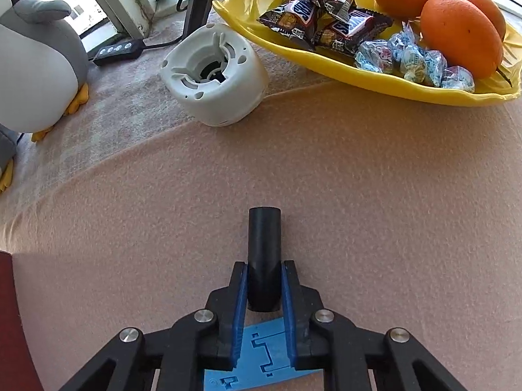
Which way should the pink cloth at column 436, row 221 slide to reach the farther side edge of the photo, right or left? left
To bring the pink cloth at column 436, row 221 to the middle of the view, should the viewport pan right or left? right
